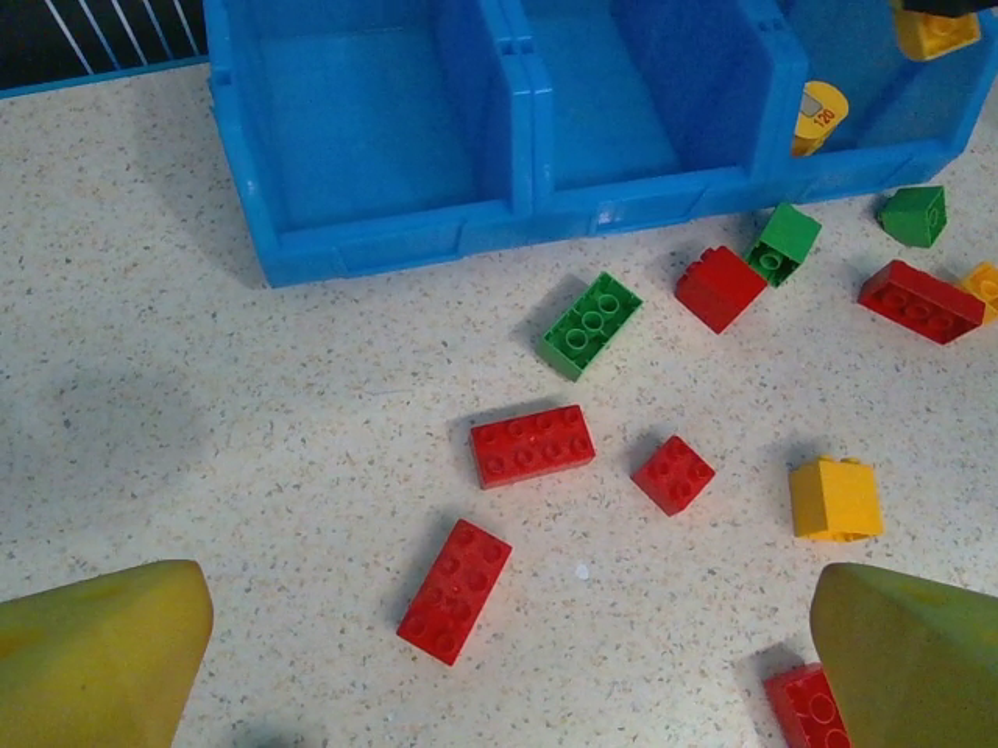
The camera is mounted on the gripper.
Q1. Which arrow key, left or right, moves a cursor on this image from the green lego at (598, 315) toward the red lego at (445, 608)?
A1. left

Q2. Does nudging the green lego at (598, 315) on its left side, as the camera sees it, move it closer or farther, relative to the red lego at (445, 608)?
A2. farther

